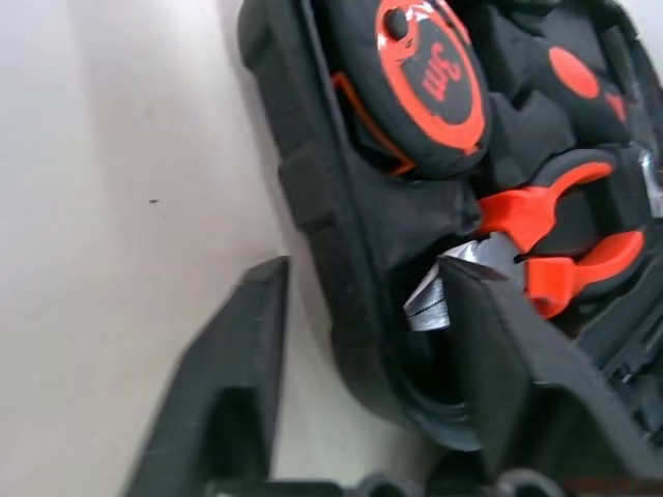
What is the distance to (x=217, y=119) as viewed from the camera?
0.351 feet

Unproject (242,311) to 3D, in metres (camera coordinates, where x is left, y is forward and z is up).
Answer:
(0.017, 0.081, -0.012)

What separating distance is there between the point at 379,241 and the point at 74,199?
0.07 m

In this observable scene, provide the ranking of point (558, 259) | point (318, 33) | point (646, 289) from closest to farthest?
1. point (318, 33)
2. point (558, 259)
3. point (646, 289)

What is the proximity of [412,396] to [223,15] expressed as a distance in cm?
11.2

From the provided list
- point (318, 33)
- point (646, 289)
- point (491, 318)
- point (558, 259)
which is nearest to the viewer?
point (491, 318)

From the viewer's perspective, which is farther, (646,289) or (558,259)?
(646,289)

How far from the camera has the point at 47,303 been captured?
80 millimetres

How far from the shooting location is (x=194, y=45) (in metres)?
0.11

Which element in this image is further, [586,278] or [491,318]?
[586,278]

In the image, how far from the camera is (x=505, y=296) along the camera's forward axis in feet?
0.26

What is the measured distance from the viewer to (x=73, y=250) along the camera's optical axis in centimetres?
8.4

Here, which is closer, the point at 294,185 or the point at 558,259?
the point at 294,185

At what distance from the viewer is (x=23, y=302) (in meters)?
0.08

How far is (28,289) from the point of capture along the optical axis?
0.259ft

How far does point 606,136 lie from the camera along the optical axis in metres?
0.17

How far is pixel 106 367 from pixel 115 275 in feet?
0.06

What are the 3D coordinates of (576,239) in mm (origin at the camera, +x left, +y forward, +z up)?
(-89, 148, 4)

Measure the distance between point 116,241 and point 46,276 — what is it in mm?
15

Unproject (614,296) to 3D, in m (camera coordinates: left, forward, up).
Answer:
(-0.105, 0.149, -0.017)

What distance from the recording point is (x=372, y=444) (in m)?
0.11

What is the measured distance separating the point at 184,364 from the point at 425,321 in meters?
0.06

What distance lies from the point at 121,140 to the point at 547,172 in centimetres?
12.9
